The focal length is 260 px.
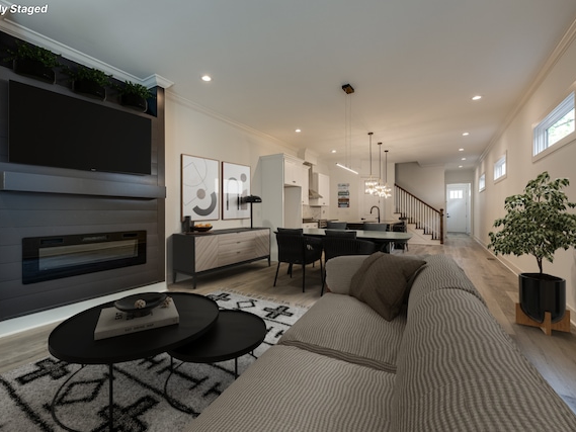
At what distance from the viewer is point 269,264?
5321mm

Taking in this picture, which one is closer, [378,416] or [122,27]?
[378,416]

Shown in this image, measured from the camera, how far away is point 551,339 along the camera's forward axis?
245cm

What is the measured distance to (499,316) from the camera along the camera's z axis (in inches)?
116

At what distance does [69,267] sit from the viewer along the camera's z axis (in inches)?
107

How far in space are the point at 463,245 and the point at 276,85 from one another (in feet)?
24.9

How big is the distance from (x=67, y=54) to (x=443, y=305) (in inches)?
161

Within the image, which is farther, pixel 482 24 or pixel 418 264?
pixel 482 24

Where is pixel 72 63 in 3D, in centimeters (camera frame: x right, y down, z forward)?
(-238, -168, 281)

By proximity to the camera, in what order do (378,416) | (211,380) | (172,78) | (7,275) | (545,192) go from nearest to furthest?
(378,416), (211,380), (7,275), (545,192), (172,78)

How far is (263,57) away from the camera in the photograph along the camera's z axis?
3018mm

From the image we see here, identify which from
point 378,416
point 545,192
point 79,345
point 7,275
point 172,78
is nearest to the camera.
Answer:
point 378,416

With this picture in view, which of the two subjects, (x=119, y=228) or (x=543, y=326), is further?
(x=119, y=228)

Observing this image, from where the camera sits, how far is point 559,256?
121 inches

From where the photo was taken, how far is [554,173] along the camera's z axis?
10.3ft

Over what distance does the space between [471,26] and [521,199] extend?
1.79 metres

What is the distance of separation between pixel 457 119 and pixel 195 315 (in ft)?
18.6

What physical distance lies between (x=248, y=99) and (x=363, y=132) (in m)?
2.83

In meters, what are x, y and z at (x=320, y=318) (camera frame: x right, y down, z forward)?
(0.20, 0.63, 1.64)

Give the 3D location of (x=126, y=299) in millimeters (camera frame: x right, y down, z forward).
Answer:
(-1003, 518, 1591)

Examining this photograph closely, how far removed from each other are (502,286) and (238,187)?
4592 mm

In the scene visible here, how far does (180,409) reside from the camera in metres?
1.46

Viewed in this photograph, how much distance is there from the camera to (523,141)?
4.26m
